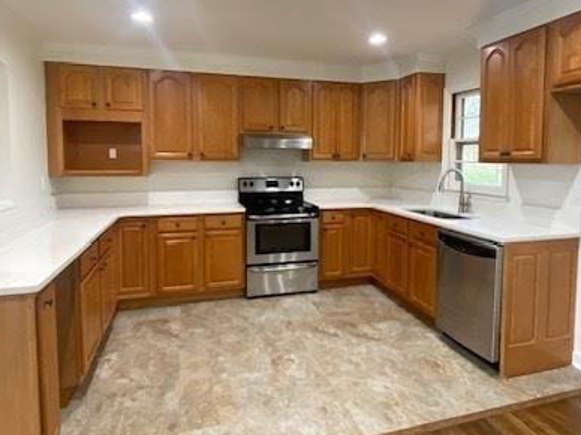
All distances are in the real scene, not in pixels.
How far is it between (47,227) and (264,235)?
1.90 meters

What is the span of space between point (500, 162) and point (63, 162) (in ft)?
12.8

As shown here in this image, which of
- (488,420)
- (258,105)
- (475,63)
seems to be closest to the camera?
(488,420)

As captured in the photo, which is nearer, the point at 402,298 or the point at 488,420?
the point at 488,420

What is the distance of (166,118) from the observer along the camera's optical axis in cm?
418

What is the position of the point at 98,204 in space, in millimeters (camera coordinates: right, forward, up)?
(-1990, 4291, 161)

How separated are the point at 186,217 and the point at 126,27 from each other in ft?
5.82

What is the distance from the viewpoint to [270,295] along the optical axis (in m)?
4.33

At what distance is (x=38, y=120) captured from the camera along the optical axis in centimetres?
357

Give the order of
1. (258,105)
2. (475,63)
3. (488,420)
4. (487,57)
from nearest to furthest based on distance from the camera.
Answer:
(488,420) < (487,57) < (475,63) < (258,105)

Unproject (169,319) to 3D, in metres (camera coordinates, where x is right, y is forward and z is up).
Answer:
(-1.09, 3.83, -0.90)

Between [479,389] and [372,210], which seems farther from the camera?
[372,210]

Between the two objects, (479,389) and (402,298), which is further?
(402,298)

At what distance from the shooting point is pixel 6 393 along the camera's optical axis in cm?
180

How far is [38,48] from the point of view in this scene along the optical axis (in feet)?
11.9

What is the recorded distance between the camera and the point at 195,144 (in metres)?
4.28

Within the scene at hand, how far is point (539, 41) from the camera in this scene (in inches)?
105

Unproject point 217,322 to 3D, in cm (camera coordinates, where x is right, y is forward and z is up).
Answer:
(-64, 373, -91)

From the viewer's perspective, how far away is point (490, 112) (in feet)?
10.2

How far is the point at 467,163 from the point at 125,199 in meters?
3.56

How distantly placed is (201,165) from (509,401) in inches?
139

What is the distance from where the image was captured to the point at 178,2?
2.74m

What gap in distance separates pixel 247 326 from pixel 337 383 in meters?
1.12
